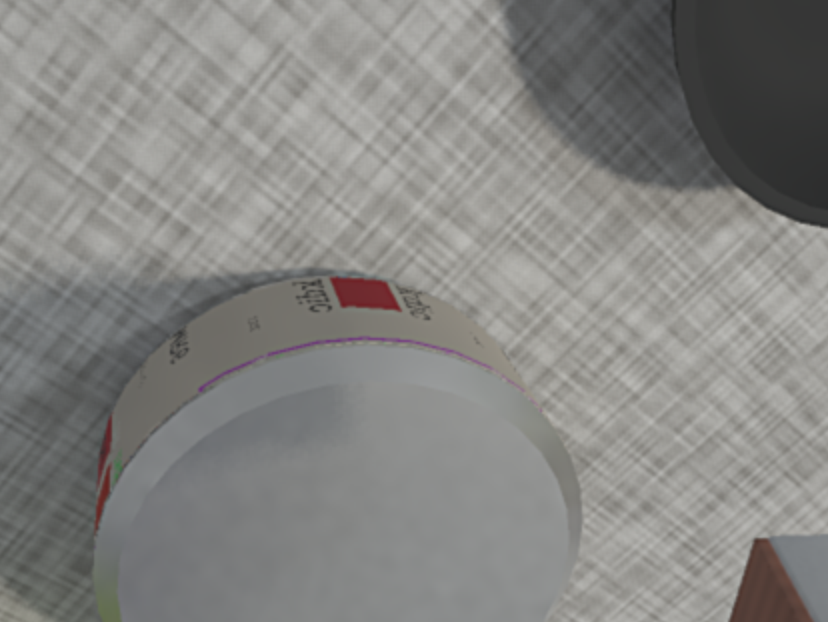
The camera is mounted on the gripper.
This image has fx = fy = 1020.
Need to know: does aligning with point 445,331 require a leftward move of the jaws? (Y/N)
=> N
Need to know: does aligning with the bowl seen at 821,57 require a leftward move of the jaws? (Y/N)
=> N
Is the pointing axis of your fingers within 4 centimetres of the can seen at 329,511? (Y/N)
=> Y
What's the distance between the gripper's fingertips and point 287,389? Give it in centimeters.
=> 4.7
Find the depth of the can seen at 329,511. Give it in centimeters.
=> 16.4
